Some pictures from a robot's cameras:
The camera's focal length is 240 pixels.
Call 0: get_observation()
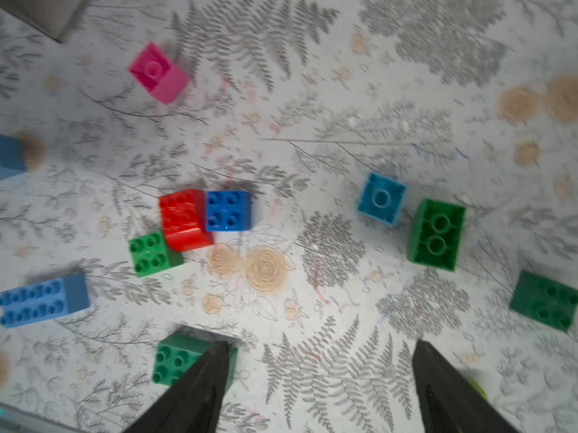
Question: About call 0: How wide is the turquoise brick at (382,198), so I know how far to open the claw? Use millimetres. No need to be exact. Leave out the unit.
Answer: 31

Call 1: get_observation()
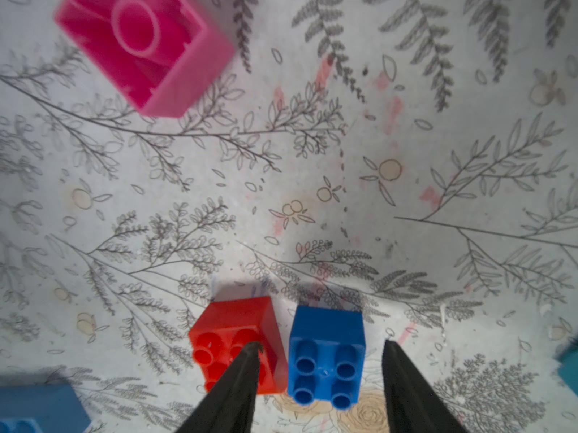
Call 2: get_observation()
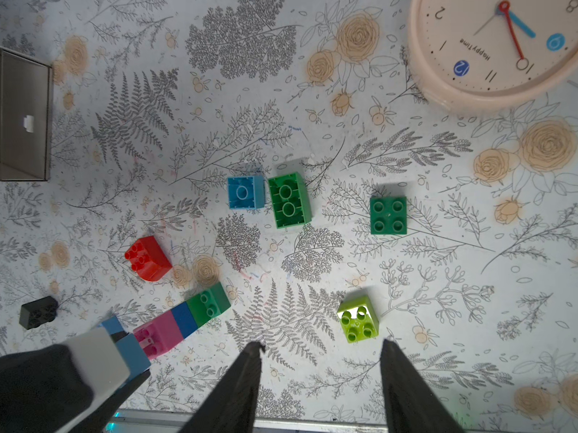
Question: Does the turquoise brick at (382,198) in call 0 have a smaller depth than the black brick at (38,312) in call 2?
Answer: yes

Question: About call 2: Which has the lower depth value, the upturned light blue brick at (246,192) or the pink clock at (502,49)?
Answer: pink clock

